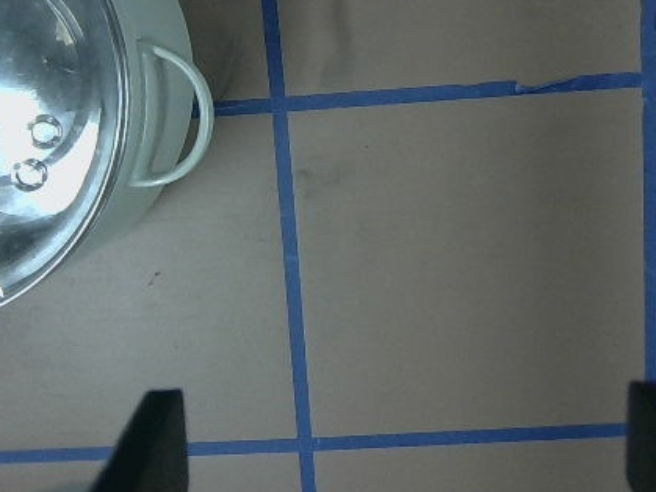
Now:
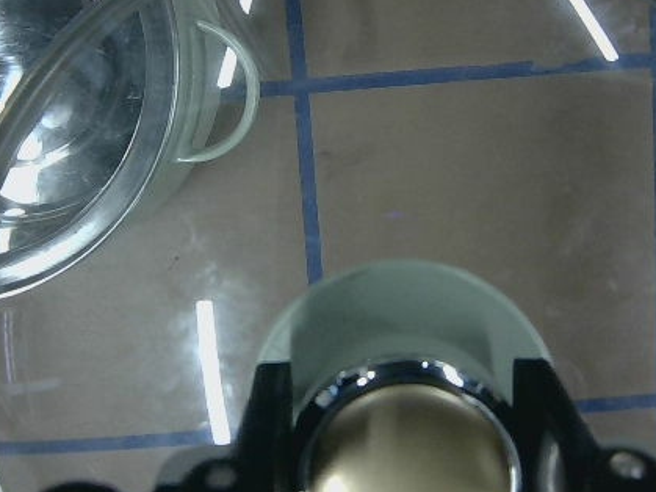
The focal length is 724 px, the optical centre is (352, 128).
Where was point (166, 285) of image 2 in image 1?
[146, 301]
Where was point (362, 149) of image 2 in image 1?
[341, 169]
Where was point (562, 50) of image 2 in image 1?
[548, 69]
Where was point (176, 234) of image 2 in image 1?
[155, 250]
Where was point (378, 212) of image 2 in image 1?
[356, 232]
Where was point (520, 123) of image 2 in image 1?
[503, 143]
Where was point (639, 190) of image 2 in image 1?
[627, 214]
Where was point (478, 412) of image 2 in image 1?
moved
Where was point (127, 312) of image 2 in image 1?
[109, 326]
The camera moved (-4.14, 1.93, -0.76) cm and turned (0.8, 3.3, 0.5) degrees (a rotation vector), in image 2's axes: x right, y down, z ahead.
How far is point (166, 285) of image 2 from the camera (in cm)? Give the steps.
Same point in image 1: (146, 301)
Lens distortion: small
With the camera's turn undone = (146, 301) rotated by (-0.8, -3.3, -0.5) degrees = (101, 317)
Disparity in x = 101 - 166 = -65 px
Pixels from centre = 101 - 352 = -251 px
Depth = (focal length * move right - pixels from centre * move ahead) / disparity = (724 * (-4.14) - (-251) * (-0.76)) / (-65) = (-2997.36 - 190.76) / (-65) = -3188.12 / (-65) = 49.0 cm
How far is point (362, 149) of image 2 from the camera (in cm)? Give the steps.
Same point in image 1: (341, 169)
Lens distortion: small
With the camera's turn undone = (341, 169) rotated by (-0.8, -3.3, -0.5) degrees = (300, 180)
Disparity in x = 300 - 362 = -62 px
Pixels from centre = 300 - 352 = -52 px
Depth = (focal length * move right - pixels from centre * move ahead) / disparity = (724 * (-4.14) - (-52) * (-0.76)) / (-62) = (-2997.36 - 39.52) / (-62) = -3036.88 / (-62) = 49.0 cm
